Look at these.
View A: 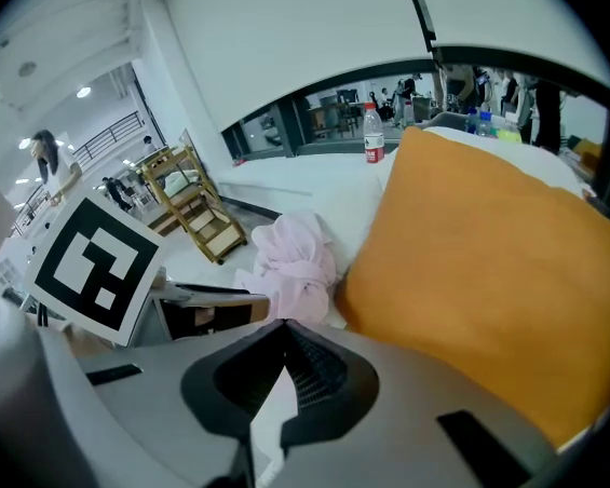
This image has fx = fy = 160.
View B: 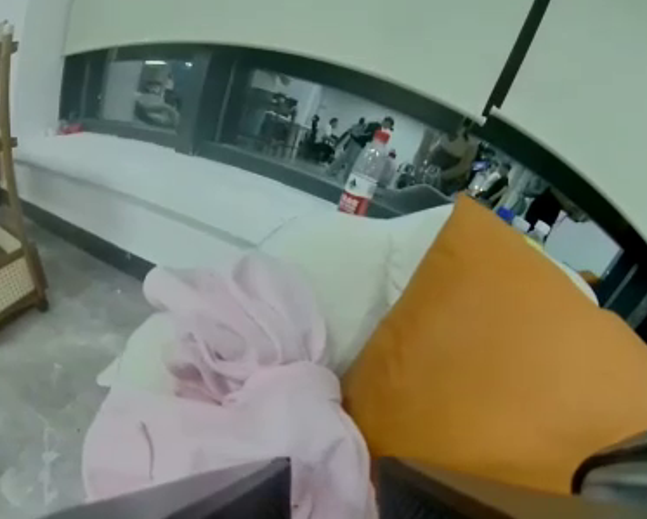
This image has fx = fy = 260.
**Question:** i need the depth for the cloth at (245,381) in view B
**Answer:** Roughly 18cm.

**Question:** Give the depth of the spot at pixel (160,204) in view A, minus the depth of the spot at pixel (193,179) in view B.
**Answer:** 128cm.

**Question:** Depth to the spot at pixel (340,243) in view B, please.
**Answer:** Roughly 36cm.

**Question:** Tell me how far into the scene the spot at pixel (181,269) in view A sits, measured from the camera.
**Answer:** Roughly 106cm.

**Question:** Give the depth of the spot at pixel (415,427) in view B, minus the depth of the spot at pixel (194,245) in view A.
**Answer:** -104cm.

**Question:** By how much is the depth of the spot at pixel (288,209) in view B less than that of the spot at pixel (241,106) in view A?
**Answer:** 19cm.

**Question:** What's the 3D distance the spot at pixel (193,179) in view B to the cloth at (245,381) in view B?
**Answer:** Roughly 67cm.

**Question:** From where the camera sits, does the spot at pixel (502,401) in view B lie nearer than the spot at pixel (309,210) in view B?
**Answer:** Yes.

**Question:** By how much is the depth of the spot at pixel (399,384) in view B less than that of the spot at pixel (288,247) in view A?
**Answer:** 6cm.

